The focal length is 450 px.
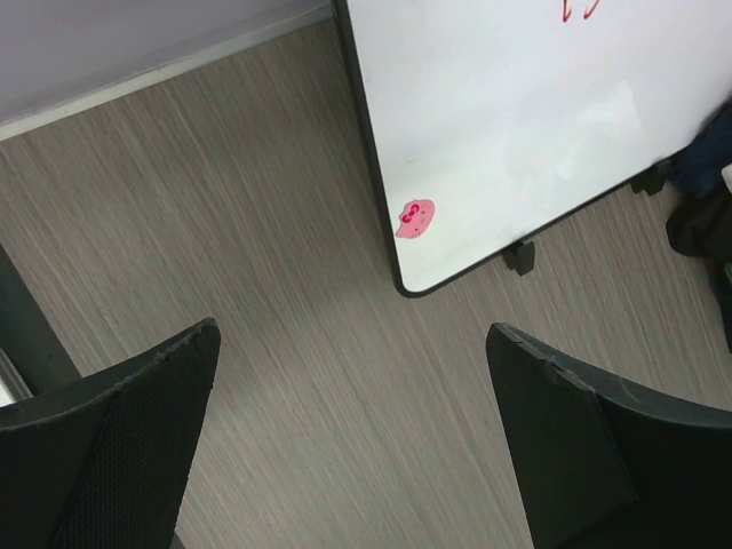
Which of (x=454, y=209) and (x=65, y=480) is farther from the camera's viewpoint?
(x=454, y=209)

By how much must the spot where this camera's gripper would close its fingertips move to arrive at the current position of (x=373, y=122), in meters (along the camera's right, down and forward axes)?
(0.006, -0.094, 0.070)

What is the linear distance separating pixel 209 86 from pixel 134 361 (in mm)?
255

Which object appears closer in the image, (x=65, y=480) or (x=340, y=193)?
(x=65, y=480)

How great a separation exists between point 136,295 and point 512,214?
0.27 m

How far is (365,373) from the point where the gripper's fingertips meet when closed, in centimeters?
20.5

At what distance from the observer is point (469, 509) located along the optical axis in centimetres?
37.7

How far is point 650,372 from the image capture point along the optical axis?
417mm

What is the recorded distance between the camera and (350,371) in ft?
1.13

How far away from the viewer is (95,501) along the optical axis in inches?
3.09

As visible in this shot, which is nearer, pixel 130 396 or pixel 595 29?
pixel 130 396

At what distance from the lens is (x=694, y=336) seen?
428 millimetres

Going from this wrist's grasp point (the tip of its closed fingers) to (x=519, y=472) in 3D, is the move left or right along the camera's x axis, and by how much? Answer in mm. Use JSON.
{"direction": "right", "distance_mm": 45}

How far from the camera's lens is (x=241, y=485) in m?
0.33

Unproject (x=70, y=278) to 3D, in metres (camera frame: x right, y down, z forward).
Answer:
(-0.195, 0.001, 0.293)

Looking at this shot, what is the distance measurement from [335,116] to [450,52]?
131mm

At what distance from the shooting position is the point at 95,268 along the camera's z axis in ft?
0.97

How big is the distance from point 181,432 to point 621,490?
3.94 inches

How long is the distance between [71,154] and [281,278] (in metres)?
0.16

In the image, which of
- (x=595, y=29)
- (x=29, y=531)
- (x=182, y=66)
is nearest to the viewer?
(x=29, y=531)

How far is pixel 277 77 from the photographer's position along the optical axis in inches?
12.48

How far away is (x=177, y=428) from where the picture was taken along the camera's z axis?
0.375 ft

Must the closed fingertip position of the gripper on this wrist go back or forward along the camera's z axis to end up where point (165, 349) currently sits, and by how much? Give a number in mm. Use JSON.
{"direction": "back", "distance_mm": 34}

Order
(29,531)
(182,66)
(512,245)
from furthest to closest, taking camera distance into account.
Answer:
(512,245), (182,66), (29,531)

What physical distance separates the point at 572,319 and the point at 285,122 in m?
0.29

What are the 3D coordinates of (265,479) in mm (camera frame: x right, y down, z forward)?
(-75, 151, 333)

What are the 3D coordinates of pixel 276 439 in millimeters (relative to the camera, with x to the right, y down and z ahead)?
(-68, 121, 333)
